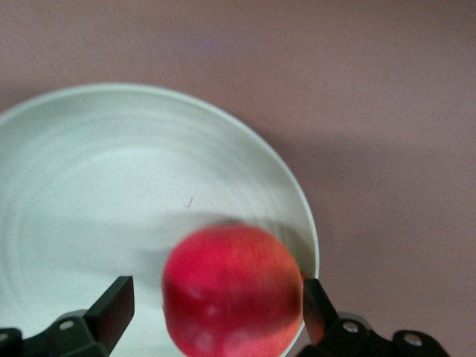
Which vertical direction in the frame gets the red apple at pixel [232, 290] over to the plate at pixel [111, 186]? up
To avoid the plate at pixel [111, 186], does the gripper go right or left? right
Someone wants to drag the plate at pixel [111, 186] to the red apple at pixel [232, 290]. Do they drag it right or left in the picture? right
